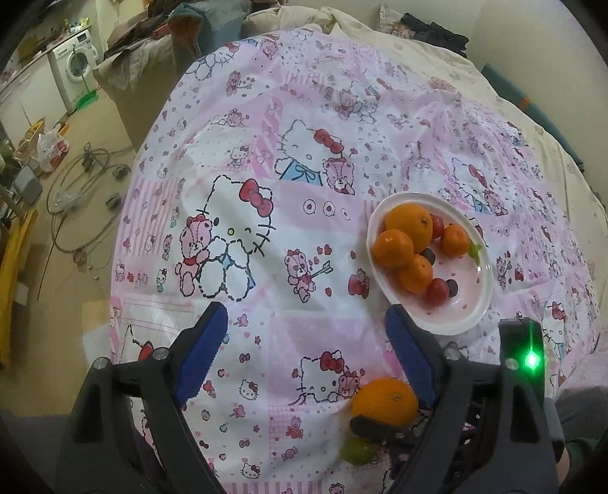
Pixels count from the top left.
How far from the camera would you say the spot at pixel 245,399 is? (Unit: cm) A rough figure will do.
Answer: 16 cm.
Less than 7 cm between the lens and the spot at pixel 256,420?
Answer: no
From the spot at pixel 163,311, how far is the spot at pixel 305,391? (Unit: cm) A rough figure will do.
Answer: Somewhere around 15 cm.
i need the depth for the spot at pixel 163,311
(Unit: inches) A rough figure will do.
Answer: Roughly 7 in from the viewpoint.
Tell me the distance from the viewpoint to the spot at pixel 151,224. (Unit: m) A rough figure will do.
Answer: The depth is 0.24 m.
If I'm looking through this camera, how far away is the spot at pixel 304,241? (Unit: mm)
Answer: 243 mm from the camera.
